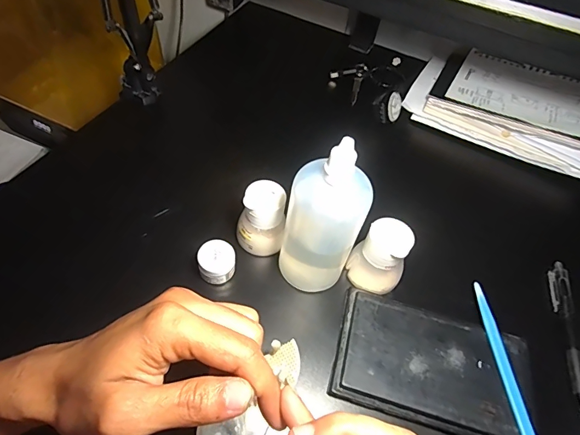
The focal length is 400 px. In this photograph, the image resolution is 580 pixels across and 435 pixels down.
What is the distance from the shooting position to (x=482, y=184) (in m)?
0.540

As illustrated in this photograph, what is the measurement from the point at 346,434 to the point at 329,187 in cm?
17.2

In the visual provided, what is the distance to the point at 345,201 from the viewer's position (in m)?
0.297

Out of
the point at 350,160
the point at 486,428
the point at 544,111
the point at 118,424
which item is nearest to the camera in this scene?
the point at 118,424

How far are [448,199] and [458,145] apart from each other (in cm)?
7.2

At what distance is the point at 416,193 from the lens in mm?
575

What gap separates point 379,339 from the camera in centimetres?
33.8

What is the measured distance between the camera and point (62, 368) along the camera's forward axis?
20.6 cm

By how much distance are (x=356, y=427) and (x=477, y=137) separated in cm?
44.6

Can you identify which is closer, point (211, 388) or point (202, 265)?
point (211, 388)

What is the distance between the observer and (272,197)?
1.158 ft

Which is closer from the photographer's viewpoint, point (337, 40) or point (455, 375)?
point (455, 375)

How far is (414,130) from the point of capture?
55.1 centimetres

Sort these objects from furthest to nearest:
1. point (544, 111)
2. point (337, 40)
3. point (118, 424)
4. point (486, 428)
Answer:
point (337, 40) → point (544, 111) → point (486, 428) → point (118, 424)

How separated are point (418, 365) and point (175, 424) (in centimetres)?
21.3

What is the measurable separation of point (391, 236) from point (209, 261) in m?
0.157

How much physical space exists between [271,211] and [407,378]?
173mm

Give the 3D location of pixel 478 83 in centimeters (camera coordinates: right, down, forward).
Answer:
(24.6, -17.6, 54.1)

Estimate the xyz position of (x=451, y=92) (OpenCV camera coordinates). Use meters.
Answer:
(0.203, -0.158, 0.520)

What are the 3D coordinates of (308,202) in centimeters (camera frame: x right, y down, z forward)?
(1.3, -1.1, 30.2)

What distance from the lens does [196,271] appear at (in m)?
0.358

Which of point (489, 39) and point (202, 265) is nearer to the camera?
point (202, 265)

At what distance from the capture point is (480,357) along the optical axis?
13.31 inches
